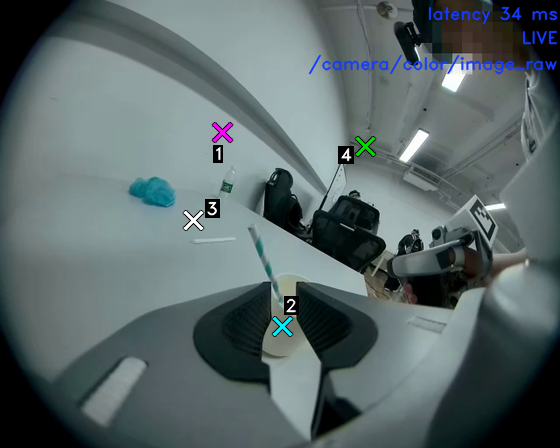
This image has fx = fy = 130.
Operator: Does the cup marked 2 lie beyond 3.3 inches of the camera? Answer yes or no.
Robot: Yes
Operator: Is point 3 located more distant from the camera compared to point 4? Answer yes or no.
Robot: No
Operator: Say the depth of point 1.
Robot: About 31.5 inches
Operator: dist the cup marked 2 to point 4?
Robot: About 167.9 inches
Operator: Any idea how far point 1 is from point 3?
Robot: About 30.3 inches
